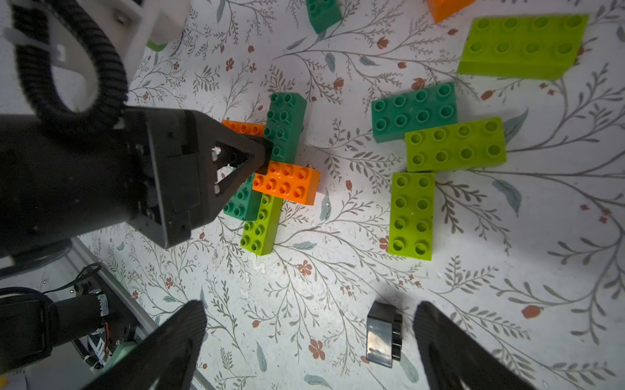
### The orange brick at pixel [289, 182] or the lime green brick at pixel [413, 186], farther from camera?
the orange brick

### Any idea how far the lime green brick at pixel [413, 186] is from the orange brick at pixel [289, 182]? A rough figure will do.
about 11 centimetres

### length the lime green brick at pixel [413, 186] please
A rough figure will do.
about 6 centimetres

